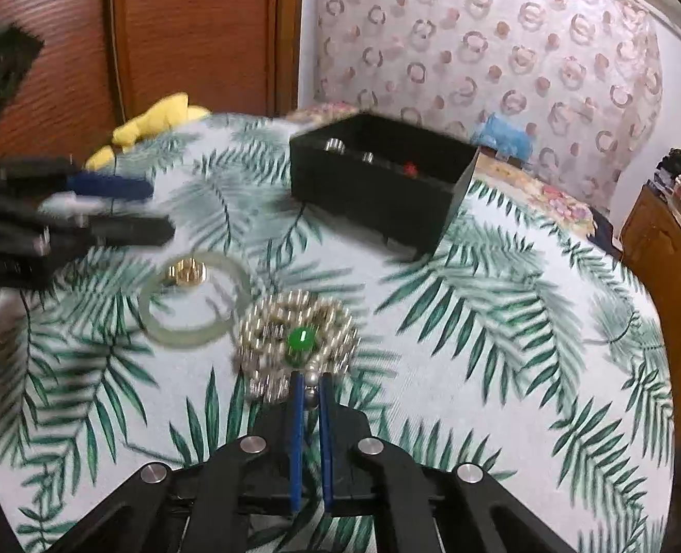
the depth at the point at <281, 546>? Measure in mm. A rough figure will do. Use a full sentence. Looking through the camera, the point at <281, 546> is about 92mm away.
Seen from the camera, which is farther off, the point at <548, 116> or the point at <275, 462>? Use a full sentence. Seen from the camera, of the point at <548, 116> and the point at <275, 462> the further one is the point at <548, 116>.
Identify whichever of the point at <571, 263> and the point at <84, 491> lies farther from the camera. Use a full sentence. Out of the point at <571, 263> and the point at <84, 491>, the one further from the camera is the point at <571, 263>.
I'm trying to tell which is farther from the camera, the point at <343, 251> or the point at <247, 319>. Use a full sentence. Of the point at <343, 251> and the point at <247, 319>, the one with the larger depth is the point at <343, 251>.
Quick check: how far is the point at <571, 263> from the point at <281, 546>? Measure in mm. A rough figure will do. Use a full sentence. The point at <571, 263> and the point at <281, 546> sit about 323mm from each other.
